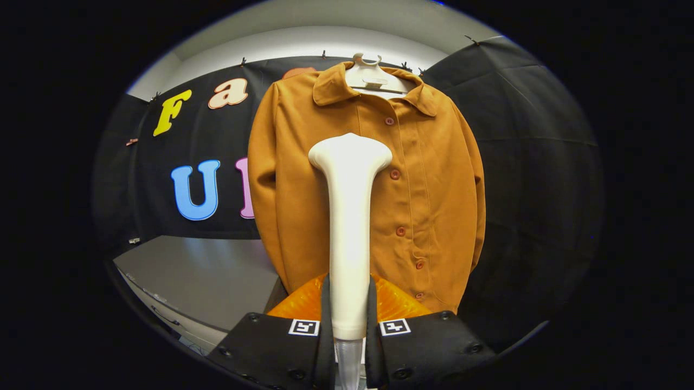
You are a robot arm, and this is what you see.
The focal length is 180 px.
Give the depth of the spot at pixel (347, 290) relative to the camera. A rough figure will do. Depth: 4 in.
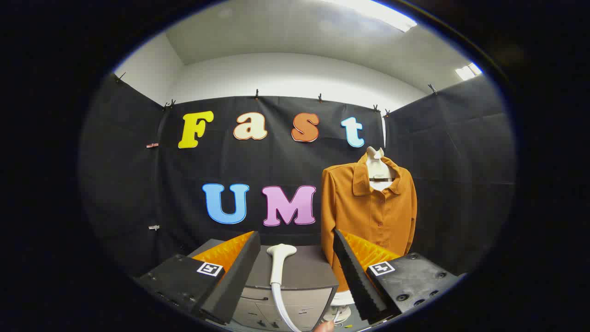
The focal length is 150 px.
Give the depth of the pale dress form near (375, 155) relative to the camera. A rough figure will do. Depth: 20 in.
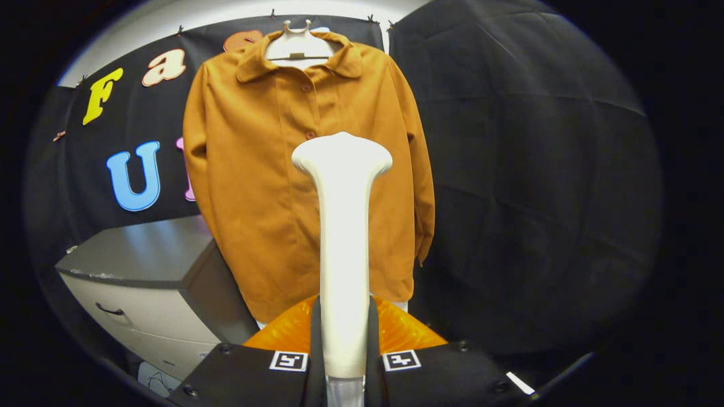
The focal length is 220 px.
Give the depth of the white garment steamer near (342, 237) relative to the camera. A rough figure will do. Depth: 5 in.
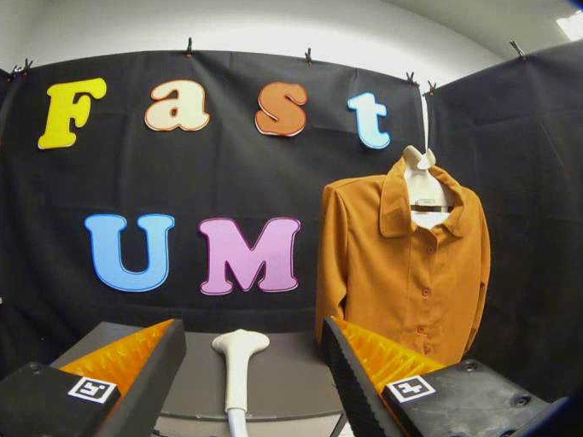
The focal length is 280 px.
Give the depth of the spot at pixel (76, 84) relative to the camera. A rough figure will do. Depth: 27 in.
